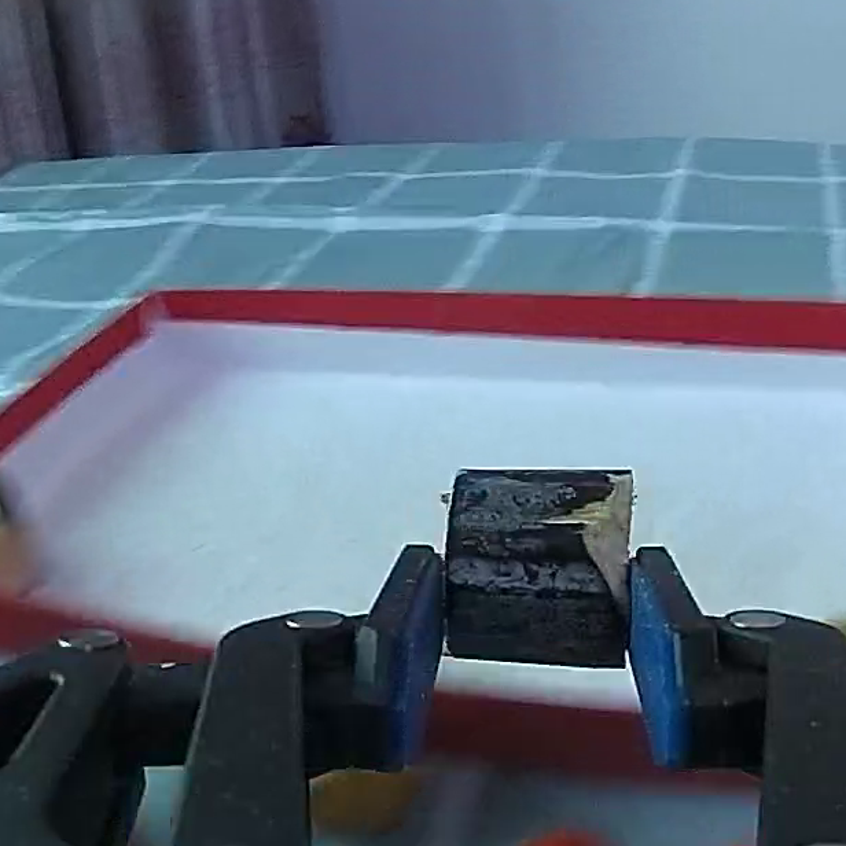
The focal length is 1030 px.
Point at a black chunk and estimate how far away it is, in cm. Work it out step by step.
Position in the image: (532, 541)
Edge pixels: (533, 662), (540, 471)
Size in pixels = √((540 - 533)² + (662 - 471)²) = 191 px
Real size ≈ 2.5 cm
Distance from the camera = focal length · real size / size in pixels = 1030 · 2.5 / 191 = 13.5 cm
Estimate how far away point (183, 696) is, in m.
0.086
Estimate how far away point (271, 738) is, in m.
0.073
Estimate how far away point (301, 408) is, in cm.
38.0
